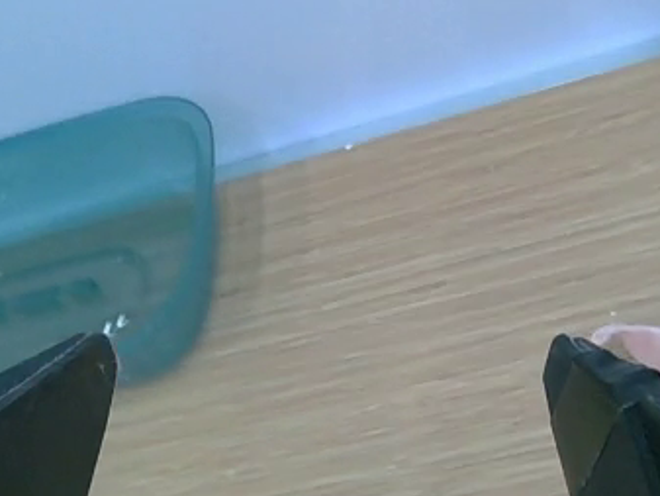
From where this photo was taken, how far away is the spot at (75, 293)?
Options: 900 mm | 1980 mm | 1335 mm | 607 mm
607 mm
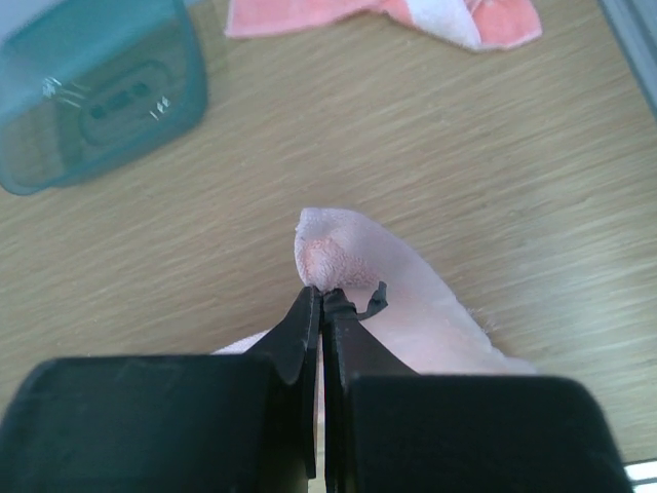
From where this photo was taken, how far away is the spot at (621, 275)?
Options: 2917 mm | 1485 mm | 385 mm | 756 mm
385 mm
